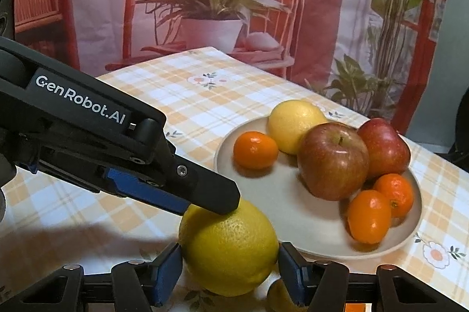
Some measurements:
Side to side, the width of the tangerine located at x=256, y=150 is about 4.2 centimeters.
Of the tangerine located at x=256, y=150 and the lemon located at x=229, y=253, the one sitting further away is the tangerine.
From the viewpoint of this photo, the pale plate is 23.6 centimeters away.
